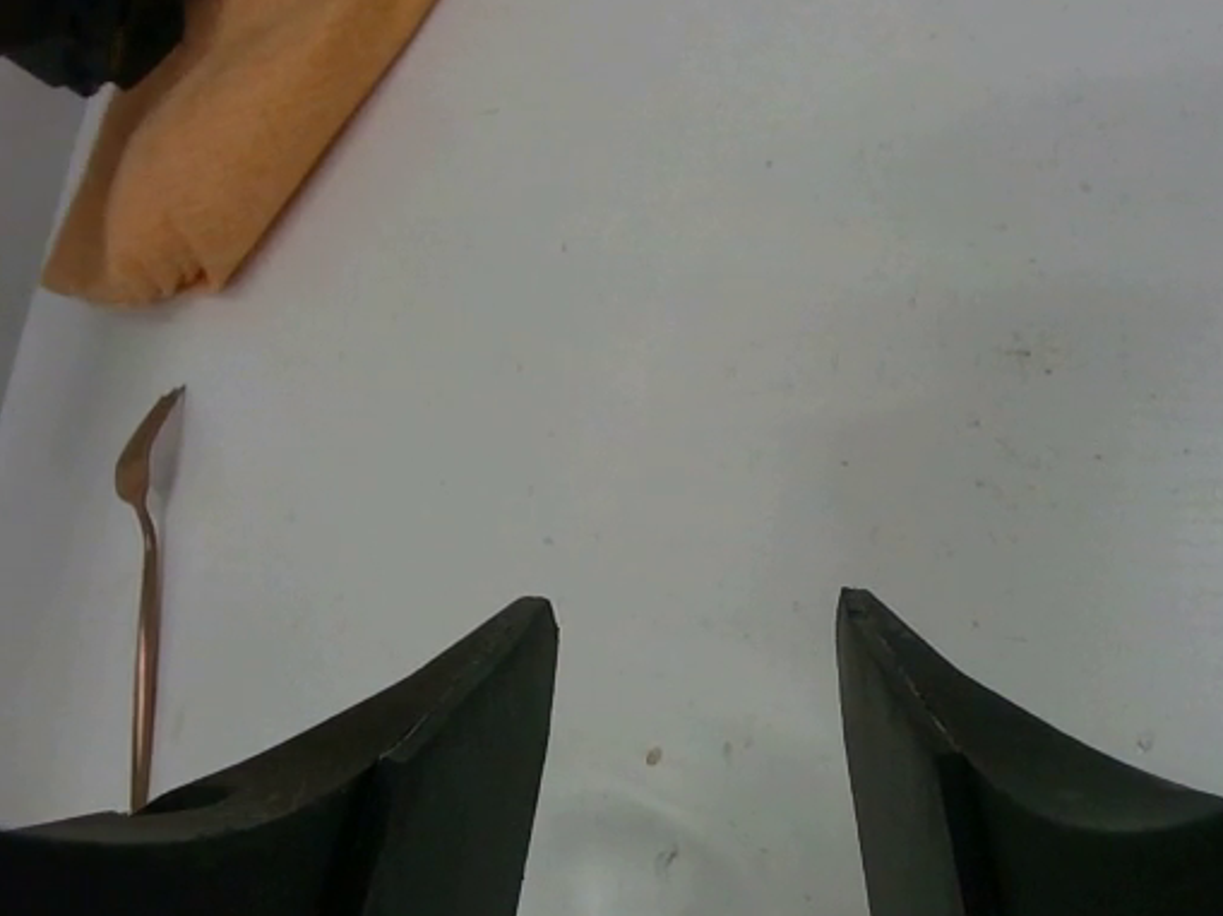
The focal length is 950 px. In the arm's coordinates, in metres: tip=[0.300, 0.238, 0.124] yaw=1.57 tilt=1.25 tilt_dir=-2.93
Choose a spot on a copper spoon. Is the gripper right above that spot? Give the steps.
Copper spoon: pixel (133, 472)
Going straight down, the gripper lands at: (915, 674)
Gap right in the picture ≈ -0.356 m
Gap up in the picture ≈ 0.114 m
Picture right, in the arm's axes = (cos(yaw), sin(yaw)) = (cos(1.57), sin(1.57)) = (0.001, 1.000)
Picture up, in the arm's axes = (-sin(yaw), cos(yaw)) = (-1.000, 0.001)
Move = gap right × picture right + gap up × picture up = -0.356 × (0.001, 1.000) + 0.114 × (-1.000, 0.001) = (-0.114, -0.356) m
Goal = tip + move = (0.300, 0.238) + (-0.114, -0.356) = (0.186, -0.118) m
Length of the move = √((-0.114)² + (-0.356)²) = 0.374 m
Lined up (within 0.02 m)? 0.374 ≥ 0.02, so no
